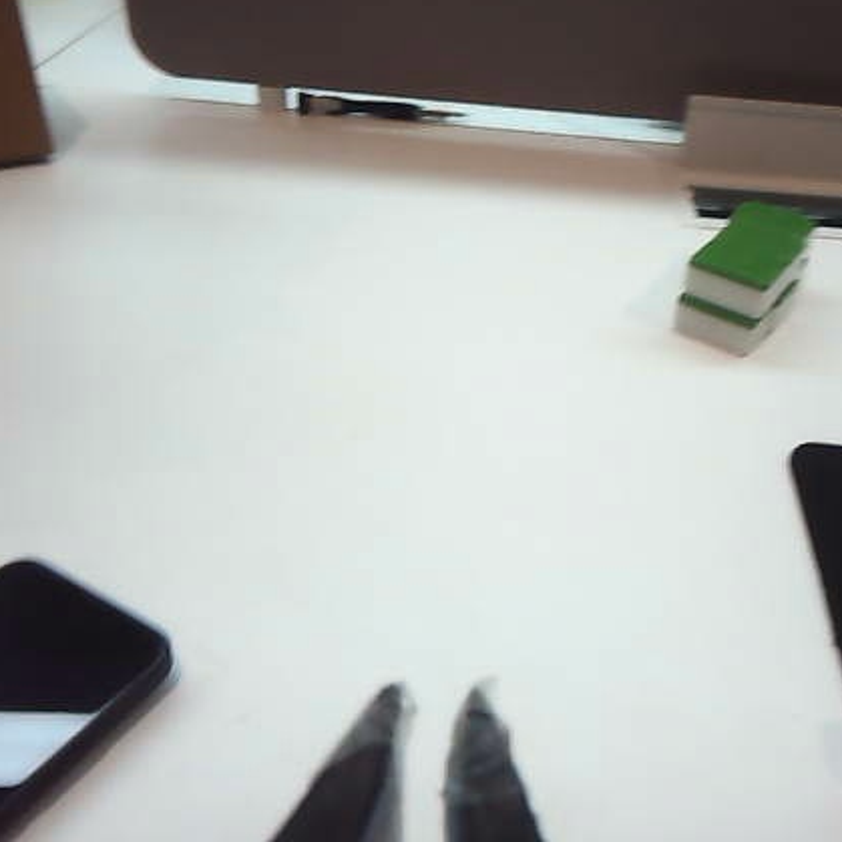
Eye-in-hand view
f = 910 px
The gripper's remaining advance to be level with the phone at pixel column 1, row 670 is 5in.
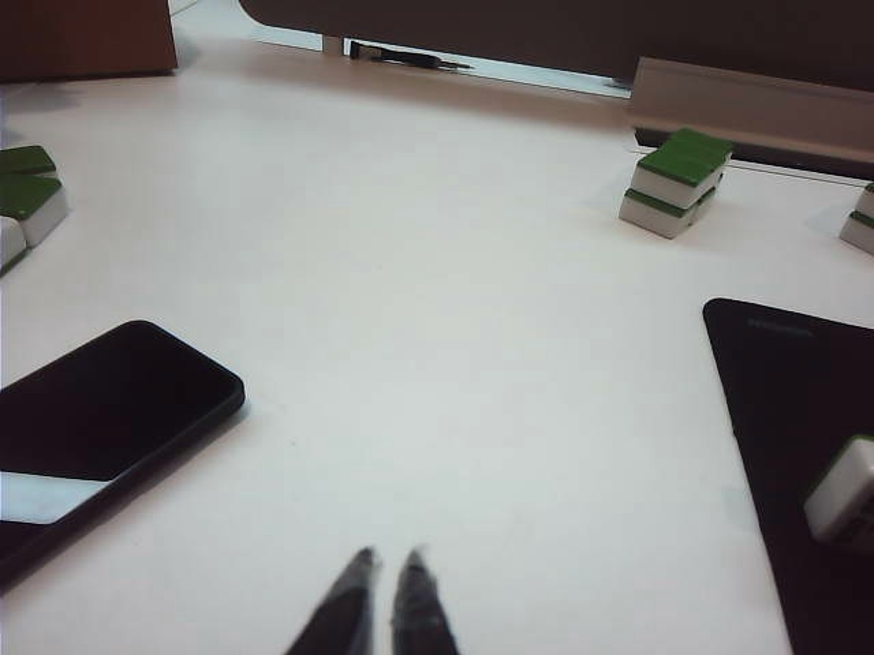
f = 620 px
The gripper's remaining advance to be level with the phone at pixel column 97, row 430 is 5in.
